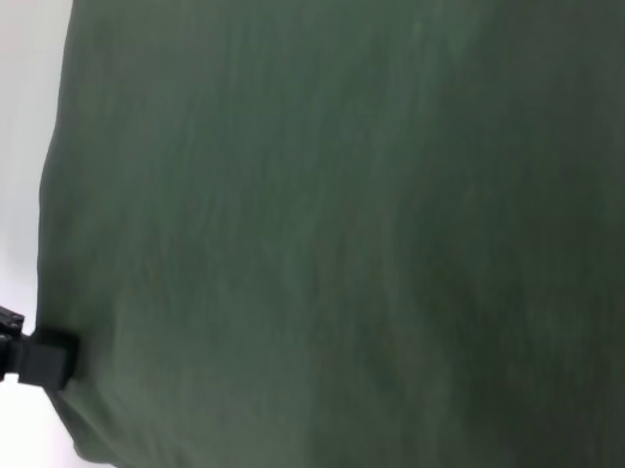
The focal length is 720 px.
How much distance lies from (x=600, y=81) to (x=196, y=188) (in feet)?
0.515

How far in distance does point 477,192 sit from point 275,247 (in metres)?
0.081

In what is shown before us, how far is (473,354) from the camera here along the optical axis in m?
0.214

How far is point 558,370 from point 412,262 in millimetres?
55

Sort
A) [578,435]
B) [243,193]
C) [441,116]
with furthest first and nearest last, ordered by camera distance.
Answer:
[243,193] → [441,116] → [578,435]

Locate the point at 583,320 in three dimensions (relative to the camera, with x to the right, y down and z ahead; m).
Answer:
(0.072, 0.023, 0.195)

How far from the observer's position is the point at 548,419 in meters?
0.199

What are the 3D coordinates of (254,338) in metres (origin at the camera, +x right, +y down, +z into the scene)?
(-0.021, 0.038, 0.264)

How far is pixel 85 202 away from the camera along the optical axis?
0.335m

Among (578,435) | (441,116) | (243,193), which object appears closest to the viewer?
(578,435)

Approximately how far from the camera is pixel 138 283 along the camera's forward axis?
12.08 inches

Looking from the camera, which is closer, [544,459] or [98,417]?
[544,459]

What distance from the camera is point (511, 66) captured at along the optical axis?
0.214m

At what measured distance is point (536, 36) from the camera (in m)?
0.210

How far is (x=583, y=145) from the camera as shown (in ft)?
0.660

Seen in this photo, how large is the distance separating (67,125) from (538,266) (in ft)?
0.779

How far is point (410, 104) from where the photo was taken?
0.235 meters

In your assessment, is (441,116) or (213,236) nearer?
(441,116)

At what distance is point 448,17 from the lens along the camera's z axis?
0.225 m

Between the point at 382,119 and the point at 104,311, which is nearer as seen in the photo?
the point at 382,119

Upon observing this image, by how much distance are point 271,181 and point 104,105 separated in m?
0.107

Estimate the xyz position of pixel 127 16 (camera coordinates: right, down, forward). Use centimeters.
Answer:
(-8.2, -9.7, 32.2)

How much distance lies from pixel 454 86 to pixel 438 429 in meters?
0.104
